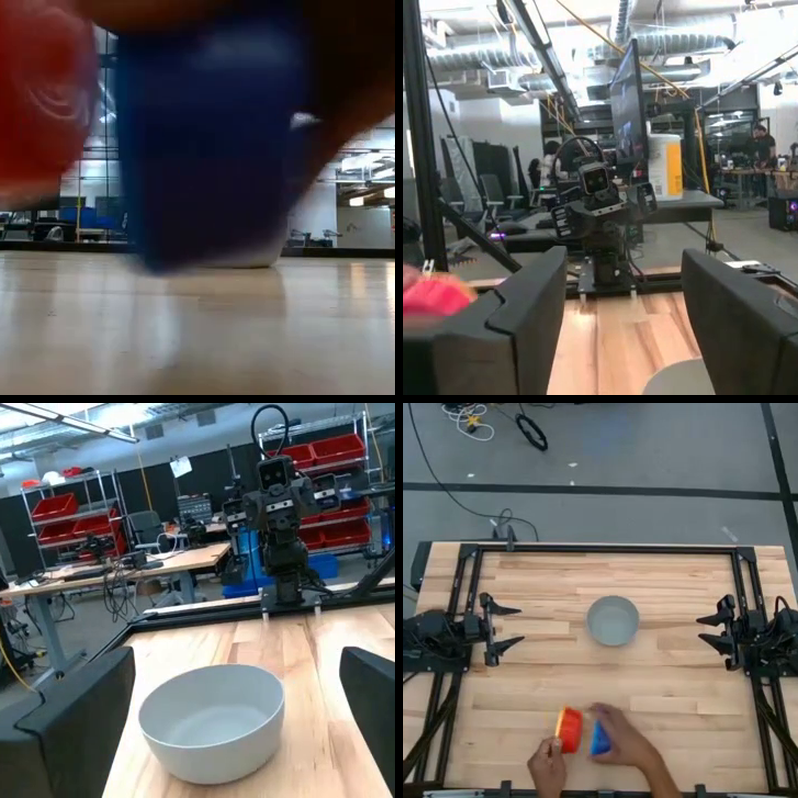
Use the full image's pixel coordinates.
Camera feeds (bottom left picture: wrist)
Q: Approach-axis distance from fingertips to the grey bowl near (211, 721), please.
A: About 0.271 meters along the axis.
